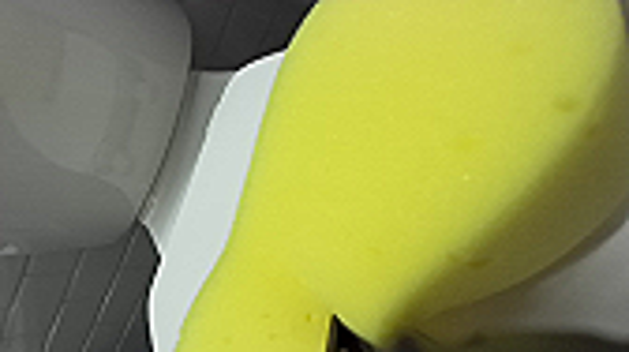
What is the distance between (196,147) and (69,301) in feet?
1.733

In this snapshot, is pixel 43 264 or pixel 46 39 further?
pixel 43 264

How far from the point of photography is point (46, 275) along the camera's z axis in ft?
1.959

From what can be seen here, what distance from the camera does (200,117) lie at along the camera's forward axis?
1.238 feet

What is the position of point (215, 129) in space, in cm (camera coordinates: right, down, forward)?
(-8.0, -4.4, 29.1)

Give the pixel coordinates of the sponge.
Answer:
(421, 170)

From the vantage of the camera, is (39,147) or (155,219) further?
(155,219)

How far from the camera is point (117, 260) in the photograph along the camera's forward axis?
0.675 m

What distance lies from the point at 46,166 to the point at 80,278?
1.351ft

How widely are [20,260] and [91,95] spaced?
0.422 meters

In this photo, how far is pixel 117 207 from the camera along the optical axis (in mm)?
403

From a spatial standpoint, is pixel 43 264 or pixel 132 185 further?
pixel 43 264

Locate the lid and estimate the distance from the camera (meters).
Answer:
[215, 189], 0.281 meters

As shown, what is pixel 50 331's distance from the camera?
66.9 centimetres

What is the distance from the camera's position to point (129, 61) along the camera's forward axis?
34.2 centimetres

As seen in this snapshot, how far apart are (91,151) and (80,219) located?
0.095m

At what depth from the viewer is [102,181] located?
37.5cm

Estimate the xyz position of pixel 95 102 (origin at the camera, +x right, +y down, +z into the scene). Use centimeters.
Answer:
(-21.6, -7.8, 33.4)

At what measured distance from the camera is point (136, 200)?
40.6cm
